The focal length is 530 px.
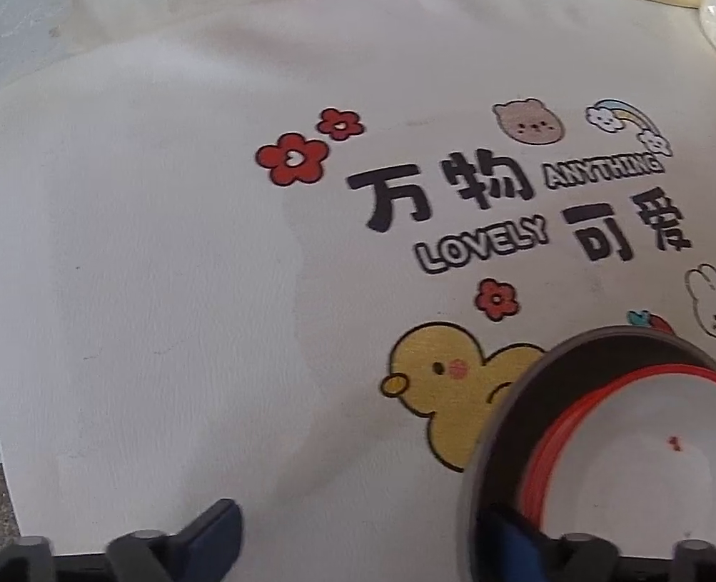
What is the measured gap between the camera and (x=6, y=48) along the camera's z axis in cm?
22.8

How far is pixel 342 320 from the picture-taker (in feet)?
0.66

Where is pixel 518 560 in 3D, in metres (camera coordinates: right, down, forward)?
(0.036, 0.059, 0.104)

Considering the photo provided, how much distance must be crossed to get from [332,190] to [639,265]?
0.485 ft

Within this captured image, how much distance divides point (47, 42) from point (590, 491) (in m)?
0.33

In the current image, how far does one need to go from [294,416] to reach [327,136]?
129 mm

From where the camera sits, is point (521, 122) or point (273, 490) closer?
point (273, 490)

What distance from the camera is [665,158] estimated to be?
27.1 centimetres

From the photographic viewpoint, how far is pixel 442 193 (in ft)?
0.77

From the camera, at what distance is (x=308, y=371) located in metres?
0.19

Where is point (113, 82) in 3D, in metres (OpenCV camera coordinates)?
(-0.126, -0.114, 0.244)

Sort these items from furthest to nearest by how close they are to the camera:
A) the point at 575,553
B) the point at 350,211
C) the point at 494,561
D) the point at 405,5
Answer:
the point at 405,5 → the point at 350,211 → the point at 494,561 → the point at 575,553

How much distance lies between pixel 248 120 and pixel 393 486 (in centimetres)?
17.4

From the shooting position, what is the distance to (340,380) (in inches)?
7.49

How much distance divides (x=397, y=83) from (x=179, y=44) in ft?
0.39

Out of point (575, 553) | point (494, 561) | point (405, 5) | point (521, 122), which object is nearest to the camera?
point (575, 553)

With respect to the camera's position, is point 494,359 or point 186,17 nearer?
point 494,359

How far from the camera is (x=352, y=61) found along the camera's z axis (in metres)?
0.27

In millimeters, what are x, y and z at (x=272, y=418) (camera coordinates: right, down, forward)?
(-30, 44, 182)

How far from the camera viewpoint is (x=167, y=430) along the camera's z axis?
0.575 ft

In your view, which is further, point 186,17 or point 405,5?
point 405,5

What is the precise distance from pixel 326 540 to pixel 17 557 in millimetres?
112

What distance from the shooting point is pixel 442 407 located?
191mm
